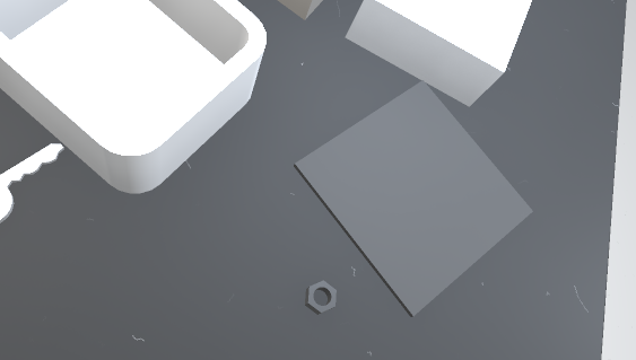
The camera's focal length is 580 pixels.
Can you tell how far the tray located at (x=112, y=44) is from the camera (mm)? 283 millimeters.
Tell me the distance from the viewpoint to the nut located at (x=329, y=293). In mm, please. 263 millimeters.
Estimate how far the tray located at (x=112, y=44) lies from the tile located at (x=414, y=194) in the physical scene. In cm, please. 16.8 centimeters.
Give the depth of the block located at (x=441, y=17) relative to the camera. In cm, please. 29.7 centimeters.
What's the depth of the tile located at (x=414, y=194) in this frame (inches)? 11.6 inches.
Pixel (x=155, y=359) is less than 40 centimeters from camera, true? Yes.
